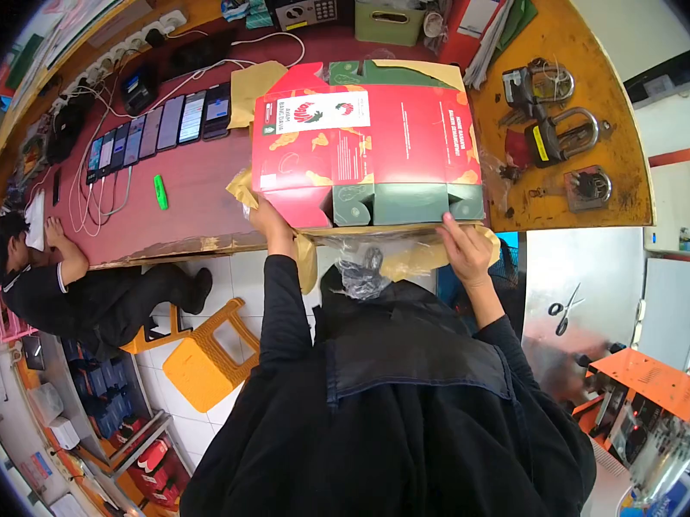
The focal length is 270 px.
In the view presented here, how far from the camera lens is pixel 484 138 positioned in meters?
0.524

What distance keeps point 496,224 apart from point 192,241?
72.2 cm

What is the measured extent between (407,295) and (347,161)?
1.175 feet

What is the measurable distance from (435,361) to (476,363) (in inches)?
1.74

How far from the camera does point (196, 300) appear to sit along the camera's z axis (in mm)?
1374

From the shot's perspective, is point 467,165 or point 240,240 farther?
point 240,240

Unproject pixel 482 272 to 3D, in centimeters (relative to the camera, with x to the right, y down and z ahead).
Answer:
(21.5, 2.1, 37.4)

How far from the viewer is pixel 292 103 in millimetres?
360

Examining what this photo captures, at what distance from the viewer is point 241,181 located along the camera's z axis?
0.480 m

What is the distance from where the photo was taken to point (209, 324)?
3.317ft

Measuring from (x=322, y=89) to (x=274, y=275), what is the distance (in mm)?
315

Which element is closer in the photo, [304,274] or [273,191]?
[273,191]

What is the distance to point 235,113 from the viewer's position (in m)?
0.532

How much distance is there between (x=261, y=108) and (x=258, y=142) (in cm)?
6.1

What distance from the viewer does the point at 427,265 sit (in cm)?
45.5

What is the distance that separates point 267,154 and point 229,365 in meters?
0.888

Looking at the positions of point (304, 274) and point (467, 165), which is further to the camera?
point (304, 274)

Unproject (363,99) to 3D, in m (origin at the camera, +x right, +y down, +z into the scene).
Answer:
(0.026, -0.246, 0.358)

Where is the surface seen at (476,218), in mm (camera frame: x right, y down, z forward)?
(199, -62, 364)

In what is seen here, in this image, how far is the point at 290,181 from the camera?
14.52 inches

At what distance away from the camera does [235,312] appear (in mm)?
1233
